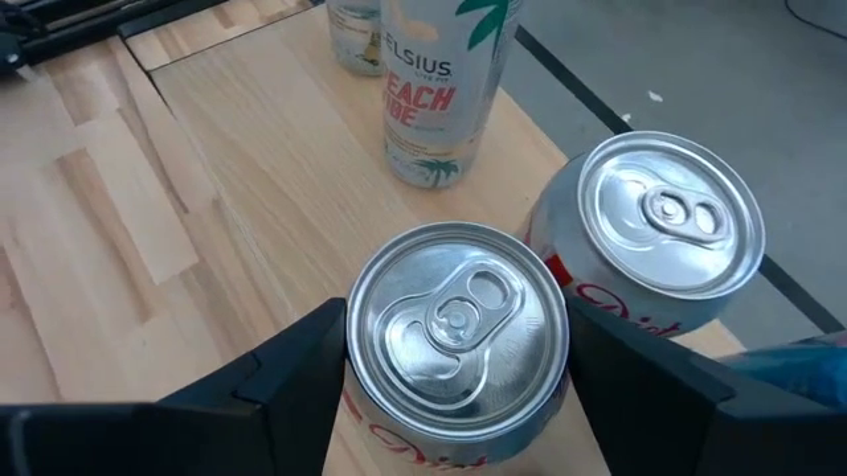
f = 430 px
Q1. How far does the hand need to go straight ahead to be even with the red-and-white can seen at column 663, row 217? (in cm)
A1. 2.1 centimeters.

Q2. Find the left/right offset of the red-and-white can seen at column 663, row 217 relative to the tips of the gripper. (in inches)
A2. 2.3 inches right.

